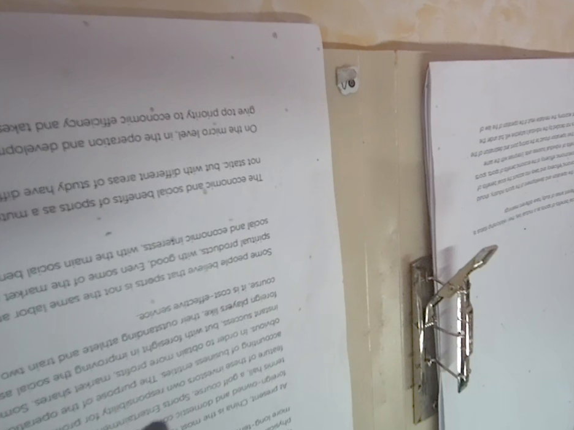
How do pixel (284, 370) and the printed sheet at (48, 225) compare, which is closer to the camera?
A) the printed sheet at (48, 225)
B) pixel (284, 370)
A
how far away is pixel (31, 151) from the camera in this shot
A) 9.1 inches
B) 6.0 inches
B
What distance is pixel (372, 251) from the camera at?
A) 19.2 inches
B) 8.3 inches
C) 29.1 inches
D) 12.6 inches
B
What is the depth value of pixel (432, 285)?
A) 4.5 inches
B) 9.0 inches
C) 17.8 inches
B
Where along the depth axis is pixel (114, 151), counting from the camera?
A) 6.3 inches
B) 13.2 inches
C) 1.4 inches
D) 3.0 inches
A
